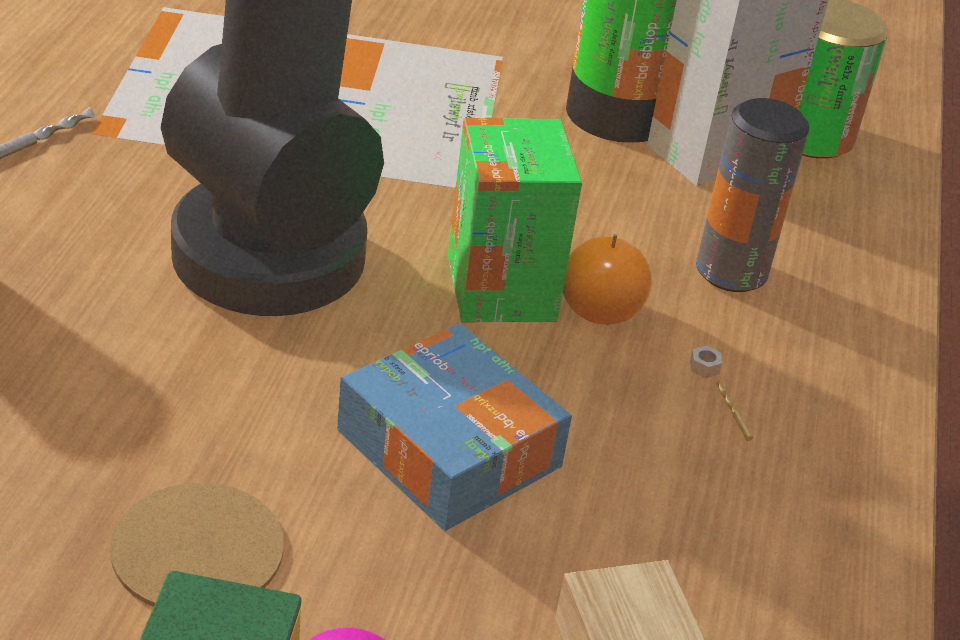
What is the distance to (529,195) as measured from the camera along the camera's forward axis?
1001mm

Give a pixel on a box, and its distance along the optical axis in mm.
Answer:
(452, 424), 916 mm

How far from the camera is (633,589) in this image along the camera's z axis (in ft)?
2.75

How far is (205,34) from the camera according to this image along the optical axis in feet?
4.35

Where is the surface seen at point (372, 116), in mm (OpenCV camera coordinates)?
(-86, -163, 1253)

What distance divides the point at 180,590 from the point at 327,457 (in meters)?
0.17

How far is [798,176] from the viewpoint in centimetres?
125.2

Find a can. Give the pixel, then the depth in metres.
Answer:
(841, 77), 1.224 metres

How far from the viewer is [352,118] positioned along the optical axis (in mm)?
989

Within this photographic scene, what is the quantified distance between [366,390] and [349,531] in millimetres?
85

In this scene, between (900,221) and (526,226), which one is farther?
(900,221)

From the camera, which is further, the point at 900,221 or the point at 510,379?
the point at 900,221

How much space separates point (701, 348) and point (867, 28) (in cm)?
33.9

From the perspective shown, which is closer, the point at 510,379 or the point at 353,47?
the point at 510,379

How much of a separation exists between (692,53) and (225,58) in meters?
0.38

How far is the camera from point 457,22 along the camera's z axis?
139.1cm

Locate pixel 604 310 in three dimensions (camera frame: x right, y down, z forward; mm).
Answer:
(83, -6, 1046)

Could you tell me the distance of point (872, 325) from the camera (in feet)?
3.64

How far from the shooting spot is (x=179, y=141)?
3.353 ft
